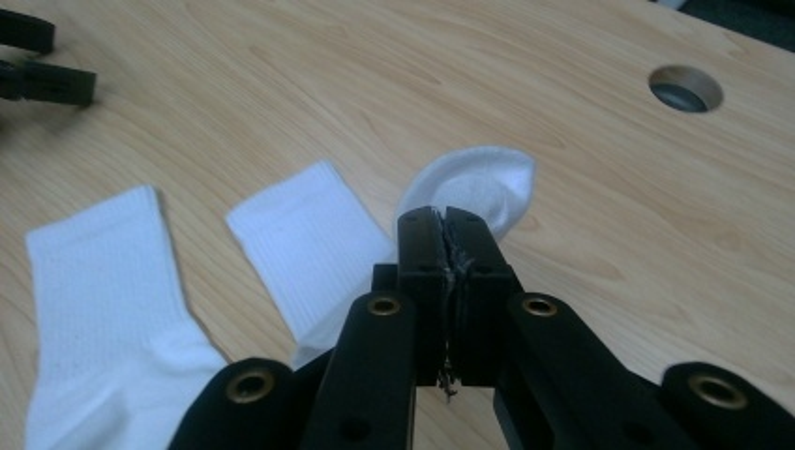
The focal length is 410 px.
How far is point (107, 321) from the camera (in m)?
0.209
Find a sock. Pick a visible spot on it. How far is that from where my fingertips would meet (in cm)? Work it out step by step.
Where the fingertips would meet: at (429, 248), depth ≈ 11.2 cm
Sock: at (310, 237), depth ≈ 23.5 cm
Forward = object depth - fingertip depth = 23.5 - 11.2 = 12.3 cm
Right of the fingertips ≈ -5.9 cm
Down from the fingertips ≈ 0.1 cm
Distance = √(forward² + right² + down²) = √(12.3² + (-5.9)² + 0.1²) = 13.6 cm
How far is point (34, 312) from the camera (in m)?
0.215
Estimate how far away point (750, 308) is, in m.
0.211
